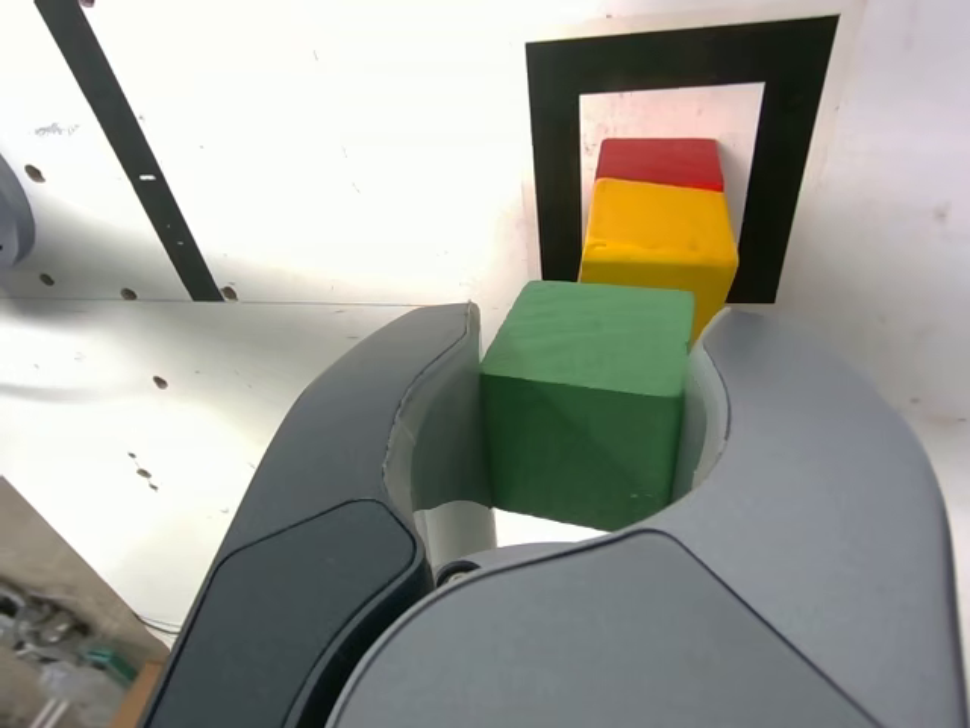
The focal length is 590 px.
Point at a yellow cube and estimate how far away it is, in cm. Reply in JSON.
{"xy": [660, 244], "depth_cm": 15.8}
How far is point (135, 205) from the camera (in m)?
0.282
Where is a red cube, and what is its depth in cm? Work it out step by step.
Pixel: (660, 160)
Endpoints: (601, 152), (720, 165)
Apparent size = √((720 - 601)² + (165 - 152)²) = 120 px
Real size ≈ 4.0 cm
Distance from the camera = focal length · real size / apparent size = 590 · 4.0 / 120 = 19.7 cm
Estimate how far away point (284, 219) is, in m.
0.270
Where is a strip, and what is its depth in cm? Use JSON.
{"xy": [129, 152], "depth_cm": 26.4}
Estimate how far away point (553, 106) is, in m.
0.215
